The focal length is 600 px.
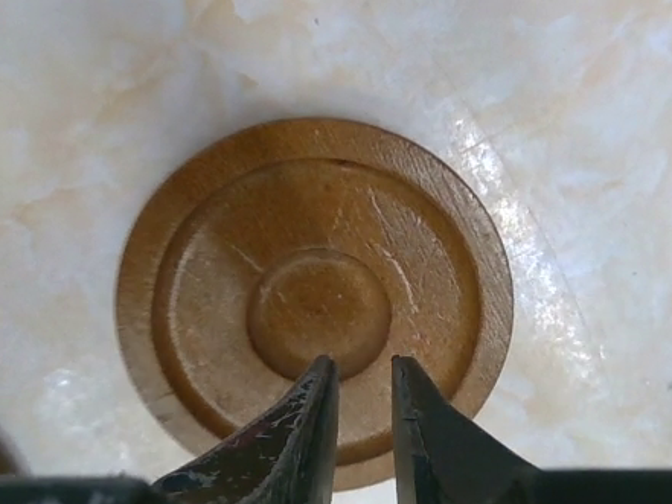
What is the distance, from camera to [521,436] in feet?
0.61

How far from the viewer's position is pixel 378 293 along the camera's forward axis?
0.17 meters

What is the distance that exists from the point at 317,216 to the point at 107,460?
4.00 inches

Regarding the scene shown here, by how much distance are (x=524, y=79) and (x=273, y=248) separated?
0.08 metres

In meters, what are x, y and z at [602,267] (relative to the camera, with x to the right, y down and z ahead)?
(0.080, 0.004, 0.174)

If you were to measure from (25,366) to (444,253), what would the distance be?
0.414 feet

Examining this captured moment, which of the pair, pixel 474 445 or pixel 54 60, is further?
pixel 54 60

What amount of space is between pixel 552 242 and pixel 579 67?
49mm

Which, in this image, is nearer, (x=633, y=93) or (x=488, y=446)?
(x=488, y=446)

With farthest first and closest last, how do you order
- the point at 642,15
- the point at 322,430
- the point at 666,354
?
the point at 666,354 → the point at 642,15 → the point at 322,430

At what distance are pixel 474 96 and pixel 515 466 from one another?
0.11 metres

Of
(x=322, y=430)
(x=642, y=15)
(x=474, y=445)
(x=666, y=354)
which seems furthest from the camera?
(x=666, y=354)

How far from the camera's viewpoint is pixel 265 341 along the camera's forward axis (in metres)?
0.17

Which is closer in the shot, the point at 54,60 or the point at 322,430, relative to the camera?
the point at 322,430

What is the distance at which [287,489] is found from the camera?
0.07 metres

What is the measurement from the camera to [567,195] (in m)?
0.17

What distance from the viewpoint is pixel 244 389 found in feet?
0.57

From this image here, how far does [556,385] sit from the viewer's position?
0.597ft

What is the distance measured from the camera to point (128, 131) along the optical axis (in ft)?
0.54

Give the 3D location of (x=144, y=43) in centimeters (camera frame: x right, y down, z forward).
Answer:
(-4.9, -5.3, 16.0)

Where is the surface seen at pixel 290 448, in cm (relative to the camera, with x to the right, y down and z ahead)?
(-0.7, 2.9, 8.8)

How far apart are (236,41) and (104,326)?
0.09 metres

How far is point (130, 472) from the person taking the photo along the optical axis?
0.19 meters
